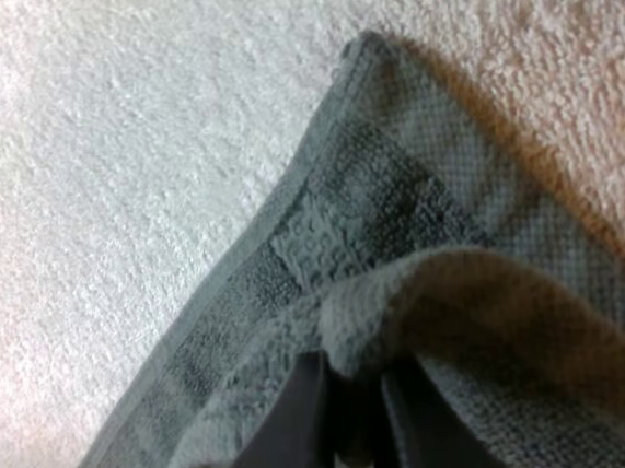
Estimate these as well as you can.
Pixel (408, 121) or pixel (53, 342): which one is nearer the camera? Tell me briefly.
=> Should be pixel (408, 121).
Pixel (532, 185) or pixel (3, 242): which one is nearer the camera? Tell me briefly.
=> Should be pixel (532, 185).
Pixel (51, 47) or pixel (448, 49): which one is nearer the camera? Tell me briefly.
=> Should be pixel (448, 49).
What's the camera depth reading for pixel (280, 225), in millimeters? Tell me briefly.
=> It's 197mm away.
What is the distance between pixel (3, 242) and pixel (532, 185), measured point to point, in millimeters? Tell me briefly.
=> My estimate is 239mm.
